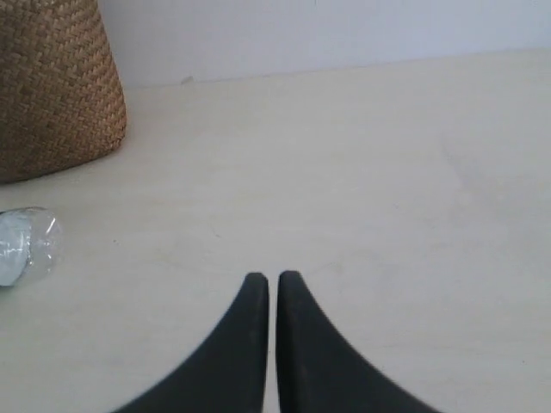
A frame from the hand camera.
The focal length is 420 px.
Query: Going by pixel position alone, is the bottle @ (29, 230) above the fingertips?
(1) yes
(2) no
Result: (1) yes
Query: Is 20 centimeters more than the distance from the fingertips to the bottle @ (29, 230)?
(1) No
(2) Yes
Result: (1) No
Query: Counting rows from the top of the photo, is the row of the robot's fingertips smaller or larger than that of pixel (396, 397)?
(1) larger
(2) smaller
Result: (2) smaller
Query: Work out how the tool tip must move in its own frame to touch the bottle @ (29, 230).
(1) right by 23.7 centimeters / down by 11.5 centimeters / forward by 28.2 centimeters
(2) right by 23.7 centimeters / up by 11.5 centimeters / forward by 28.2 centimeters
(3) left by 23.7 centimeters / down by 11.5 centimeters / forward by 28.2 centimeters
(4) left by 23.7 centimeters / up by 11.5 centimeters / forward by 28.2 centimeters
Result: (3) left by 23.7 centimeters / down by 11.5 centimeters / forward by 28.2 centimeters
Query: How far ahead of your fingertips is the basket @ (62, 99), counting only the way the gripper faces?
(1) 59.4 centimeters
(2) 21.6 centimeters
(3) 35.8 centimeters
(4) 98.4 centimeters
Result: (3) 35.8 centimeters
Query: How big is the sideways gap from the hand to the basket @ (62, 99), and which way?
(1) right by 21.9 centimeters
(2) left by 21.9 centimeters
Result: (2) left by 21.9 centimeters
